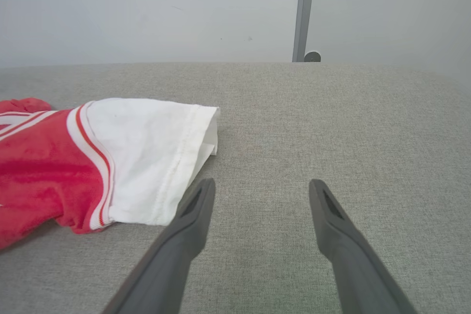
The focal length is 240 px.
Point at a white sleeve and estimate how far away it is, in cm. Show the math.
Position in the image: (155, 134)
Opposite edges: (146, 223), (153, 99)
Apparent span = sqrt((153 - 146)^2 + (223 - 99)^2) = 124 px
Actual span ≈ 9.1 cm
Depth = focal length * actual span / apparent span = 240 * 9.1 / 124 = 17.6 cm
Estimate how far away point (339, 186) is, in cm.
20.3
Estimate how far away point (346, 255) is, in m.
0.07
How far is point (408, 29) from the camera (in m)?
0.56
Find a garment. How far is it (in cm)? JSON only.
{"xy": [92, 165], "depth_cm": 17.8}
